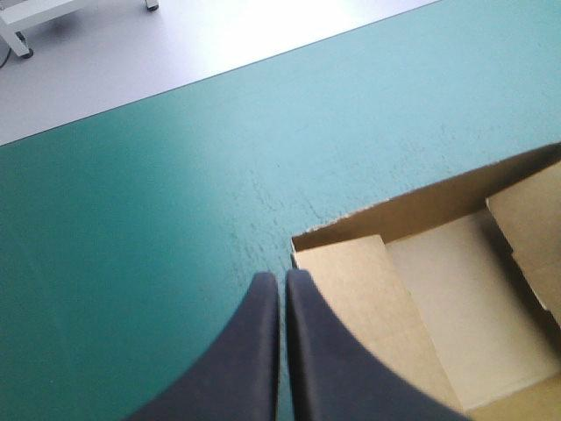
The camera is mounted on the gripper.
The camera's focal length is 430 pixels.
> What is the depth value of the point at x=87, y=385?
44.8 cm
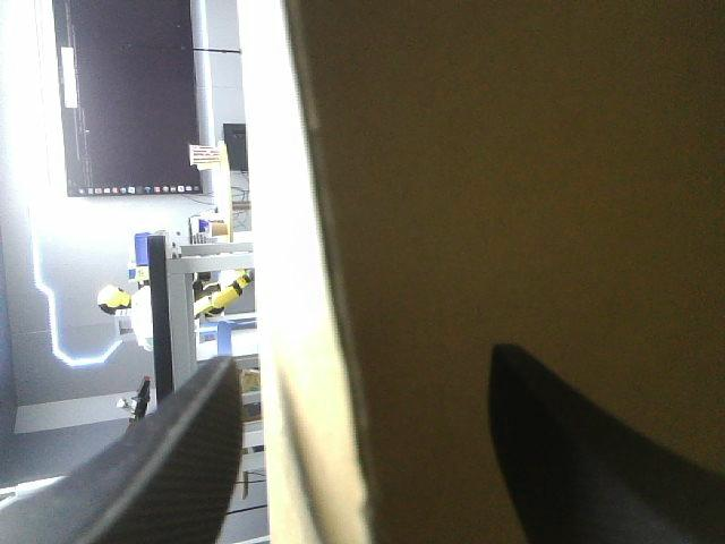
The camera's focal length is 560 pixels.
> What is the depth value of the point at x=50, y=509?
6.6 cm
